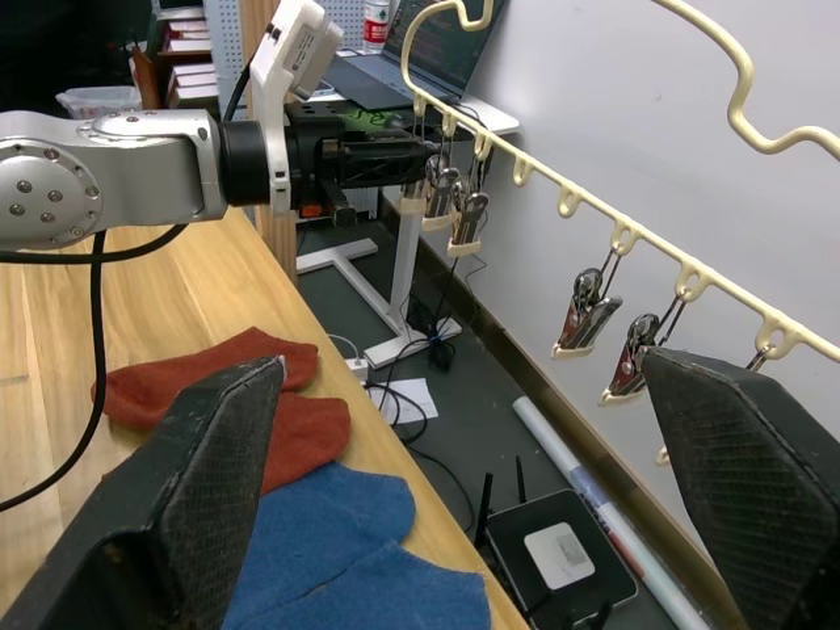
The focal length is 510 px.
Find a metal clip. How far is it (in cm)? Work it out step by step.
Pixel: (591, 311)
Endpoints: (571, 299), (614, 313)
Size in pixels = √((614 - 571)² + (313 - 299)²) = 45 px
Actual size ≈ 2.8 cm
Depth = focal length × actual size / size in pixels = 510 × 2.8 / 45 = 31.7 cm
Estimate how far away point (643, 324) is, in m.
0.285
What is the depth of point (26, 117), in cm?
24.2
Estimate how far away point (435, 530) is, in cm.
38.9
